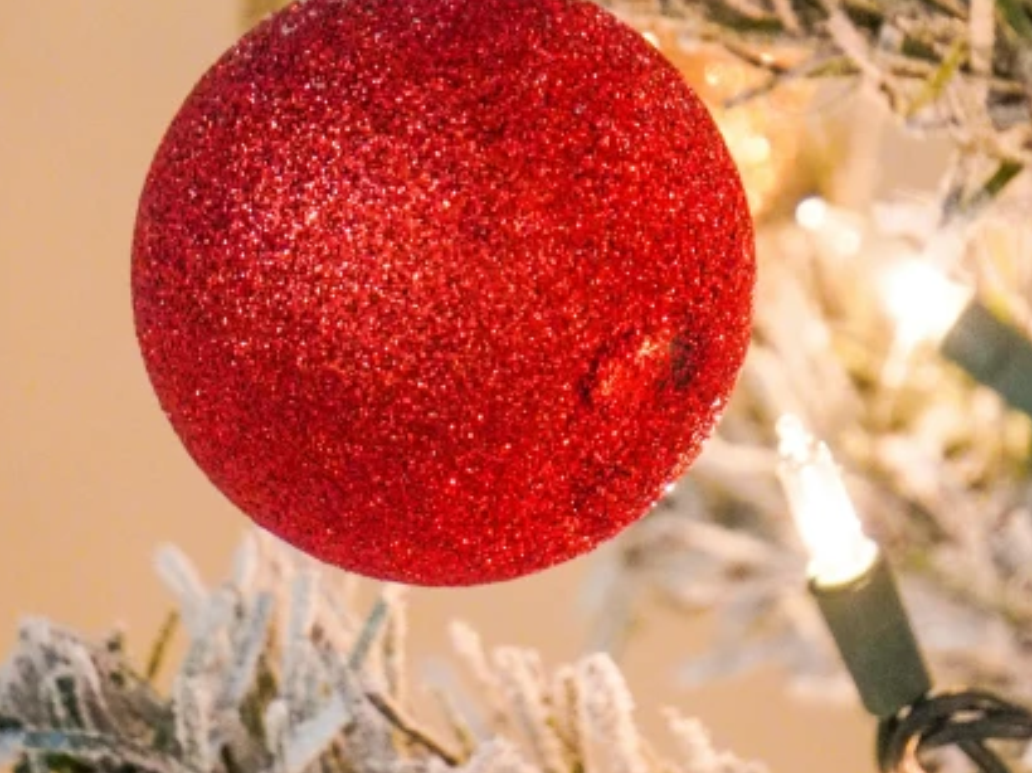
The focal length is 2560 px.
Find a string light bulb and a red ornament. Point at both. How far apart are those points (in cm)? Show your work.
String light bulb: pixel (849, 577), depth ≈ 29.7 cm
Red ornament: pixel (441, 275), depth ≈ 22.1 cm
Difference across the image ≈ 6.1 cm
Depth difference = 29.7 - 22.1 = 7.6 cm
Straight-line distance = sqrt(difference across the image^2 + depth difference^2) = sqrt(6.1^2 + 7.6^2) = 9.7 cm
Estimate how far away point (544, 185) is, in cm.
22.2
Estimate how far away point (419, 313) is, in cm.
22.1
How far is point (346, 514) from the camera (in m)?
0.232
